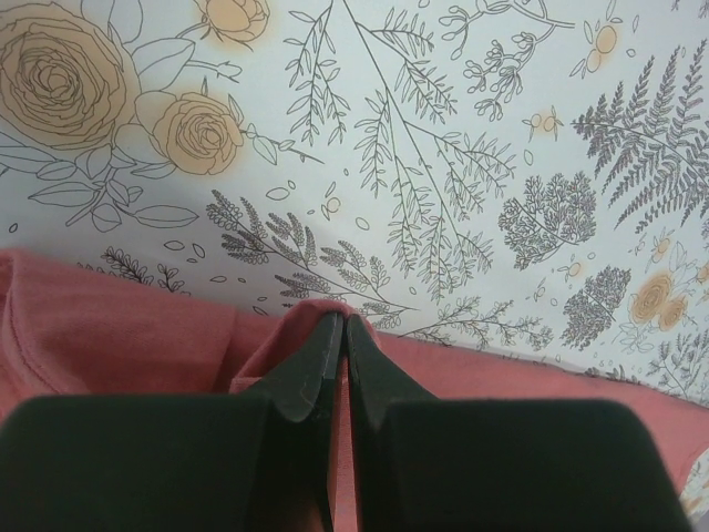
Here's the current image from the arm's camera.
### What distance separates pixel [185, 144] from the camera?
a: 0.088 meters
b: 0.144 meters
c: 0.054 meters
d: 0.033 meters
b

### What distance separates pixel [381, 52] from the camera?
a: 0.284 meters
b: 0.157 meters
b

### What distance separates pixel [203, 428] from the camera?
a: 0.058 meters
b: 0.032 meters
c: 0.017 meters
b

### What distance separates pixel [485, 258] from the camera?
a: 0.222 meters
b: 0.359 meters
a

### What distance separates pixel [476, 99] from the camera?
a: 0.181 meters
b: 0.119 meters
a

### What distance separates pixel [392, 144] from the camera?
a: 0.116 meters
b: 0.174 meters
b

